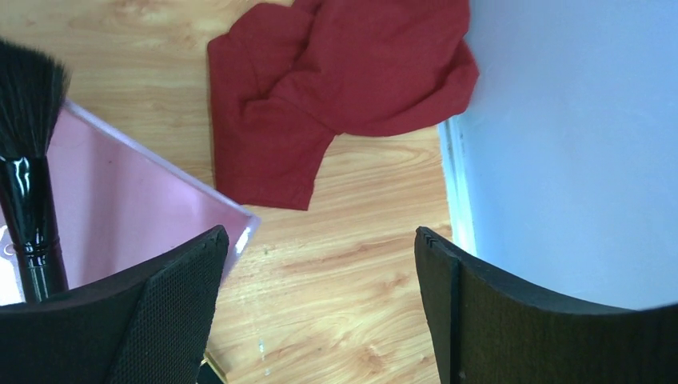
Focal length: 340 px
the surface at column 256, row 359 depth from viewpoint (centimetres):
38.1
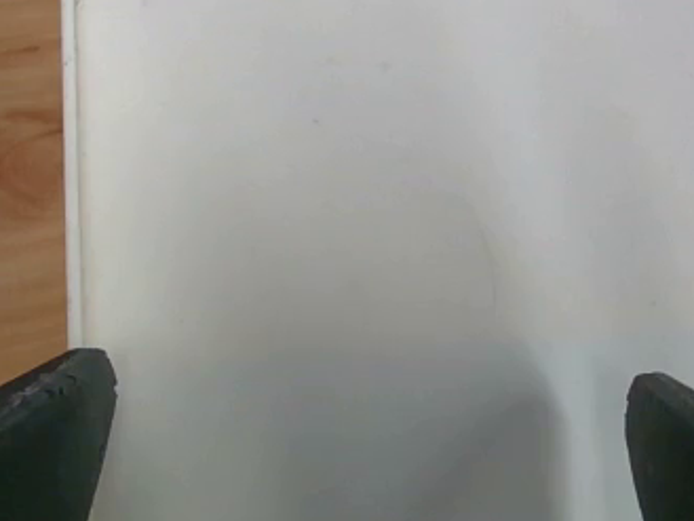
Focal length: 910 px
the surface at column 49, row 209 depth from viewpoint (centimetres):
40.9
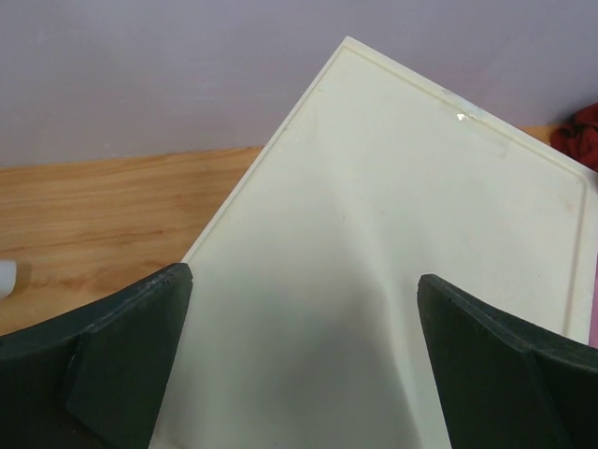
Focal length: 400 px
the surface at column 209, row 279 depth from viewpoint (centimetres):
15.9
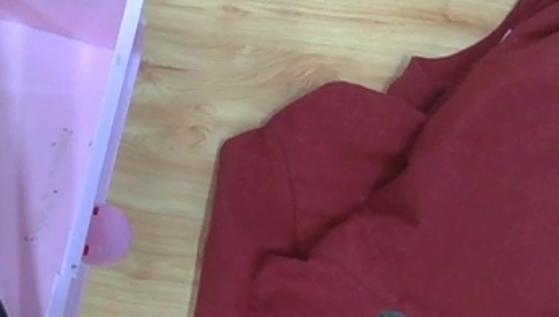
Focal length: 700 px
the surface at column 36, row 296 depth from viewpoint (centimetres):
22.9
